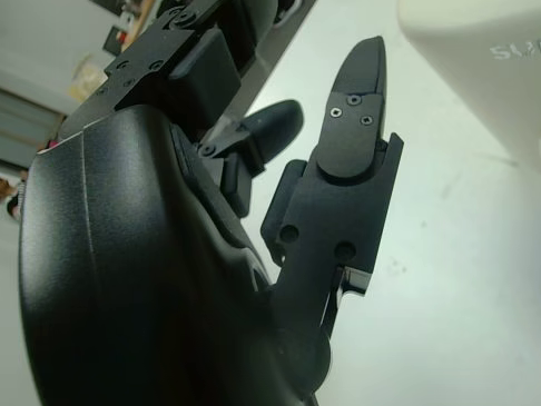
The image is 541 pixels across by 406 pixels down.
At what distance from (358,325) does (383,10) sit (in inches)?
13.15

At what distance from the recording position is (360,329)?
10.44 inches

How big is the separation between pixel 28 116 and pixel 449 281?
409.2cm

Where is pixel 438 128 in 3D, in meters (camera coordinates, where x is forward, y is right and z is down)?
(0.269, 0.139, -0.062)

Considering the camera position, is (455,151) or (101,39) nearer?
(455,151)

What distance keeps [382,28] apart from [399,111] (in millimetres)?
119

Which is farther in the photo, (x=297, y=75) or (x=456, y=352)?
(x=297, y=75)

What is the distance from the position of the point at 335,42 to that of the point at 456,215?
27.9 cm

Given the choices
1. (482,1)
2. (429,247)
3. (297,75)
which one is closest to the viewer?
(482,1)

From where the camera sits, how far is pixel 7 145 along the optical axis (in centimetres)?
290.7

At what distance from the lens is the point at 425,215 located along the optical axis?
0.25 m

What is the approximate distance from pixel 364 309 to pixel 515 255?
114 millimetres

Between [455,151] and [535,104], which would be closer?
[535,104]

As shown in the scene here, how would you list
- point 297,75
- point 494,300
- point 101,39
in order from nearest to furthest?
point 494,300 → point 297,75 → point 101,39

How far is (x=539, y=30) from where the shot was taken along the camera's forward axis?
95 mm

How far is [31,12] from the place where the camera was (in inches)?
113.89

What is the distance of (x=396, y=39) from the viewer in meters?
0.33

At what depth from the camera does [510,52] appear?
10.7 centimetres

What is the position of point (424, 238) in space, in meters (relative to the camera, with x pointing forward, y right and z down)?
(0.249, 0.117, 0.027)

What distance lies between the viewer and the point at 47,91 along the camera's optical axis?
334.3cm

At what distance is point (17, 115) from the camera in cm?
323.3

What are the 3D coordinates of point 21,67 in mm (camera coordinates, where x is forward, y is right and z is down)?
(3228, -2442, -1334)

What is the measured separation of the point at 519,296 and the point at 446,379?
69mm
